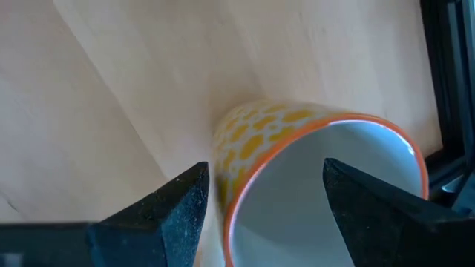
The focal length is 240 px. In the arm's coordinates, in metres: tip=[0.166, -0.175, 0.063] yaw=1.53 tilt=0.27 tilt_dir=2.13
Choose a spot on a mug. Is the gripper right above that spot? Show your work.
Mug: at (276, 138)
Going straight down, the gripper lands at: (228, 137)
Gap right in the picture ≈ -0.002 m
Gap up in the picture ≈ 0.023 m
Picture right, in the arm's axes = (cos(yaw), sin(yaw)) = (cos(1.53), sin(1.53)) = (0.041, 0.999)
Picture up, in the arm's axes = (-sin(yaw), cos(yaw)) = (-0.999, 0.041)
Move = gap right × picture right + gap up × picture up = -0.002 × (0.041, 0.999) + 0.023 × (-0.999, 0.041) = (-0.023, -0.001) m
New position = tip + move = (0.166, -0.175) + (-0.023, -0.001) = (0.143, -0.176) m
Distance to move = √((-0.023)² + (-0.001)²) = 0.023 m
Lined up (within 0.02 m)? 0.023 ≥ 0.02, so no
